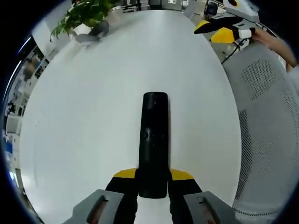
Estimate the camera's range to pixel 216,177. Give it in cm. 11.5cm
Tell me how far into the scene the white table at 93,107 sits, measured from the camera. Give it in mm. 162mm
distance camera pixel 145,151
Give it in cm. 11.2cm
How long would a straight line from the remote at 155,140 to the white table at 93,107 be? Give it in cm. 13.4cm
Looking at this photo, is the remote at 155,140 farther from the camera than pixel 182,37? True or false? False
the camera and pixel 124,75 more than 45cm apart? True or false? False
